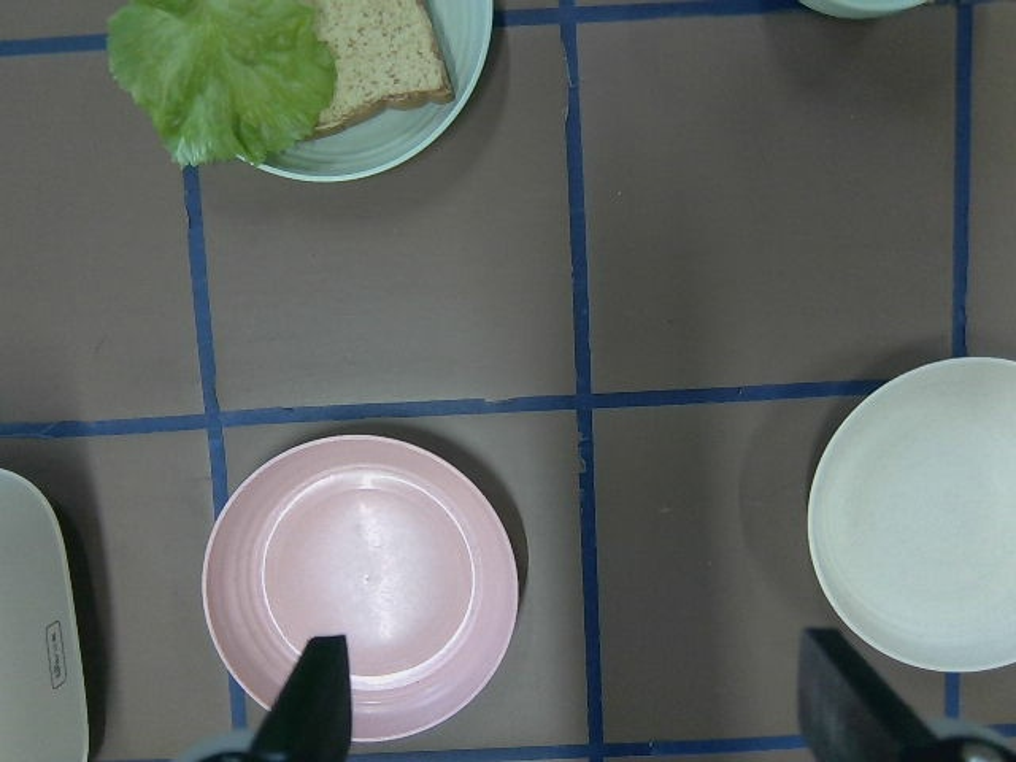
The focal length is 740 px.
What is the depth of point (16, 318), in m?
0.483
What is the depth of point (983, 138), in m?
0.464
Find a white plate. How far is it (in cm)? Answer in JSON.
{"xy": [929, 508], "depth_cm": 48.2}
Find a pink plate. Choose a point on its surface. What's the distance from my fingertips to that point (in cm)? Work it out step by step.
Where the fingertips would meet: pixel (569, 647), depth ≈ 16.0 cm
Pink plate: pixel (361, 586), depth ≈ 49.5 cm
Forward = object depth - fingertip depth = 49.5 - 16.0 = 33.5 cm
Right of the fingertips ≈ -11.4 cm
Down from the fingertips ≈ 7.9 cm
Distance = √(forward² + right² + down²) = √(33.5² + (-11.4)² + 7.9²) = 36.3 cm
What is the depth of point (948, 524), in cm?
48.3
